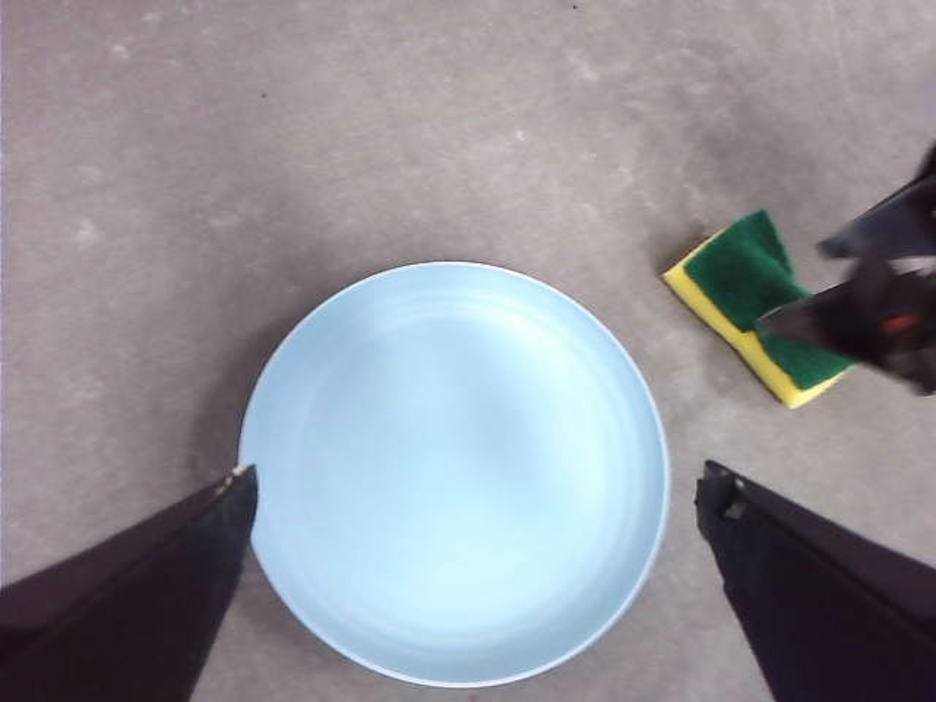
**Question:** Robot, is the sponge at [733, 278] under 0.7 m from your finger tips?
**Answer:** yep

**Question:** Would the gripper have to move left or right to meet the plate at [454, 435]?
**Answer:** left

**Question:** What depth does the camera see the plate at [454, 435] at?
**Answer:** approximately 0.34 m

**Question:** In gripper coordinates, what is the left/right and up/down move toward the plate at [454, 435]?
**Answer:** left: 0.01 m, down: 0.09 m

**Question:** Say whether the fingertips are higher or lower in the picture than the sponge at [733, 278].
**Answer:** lower

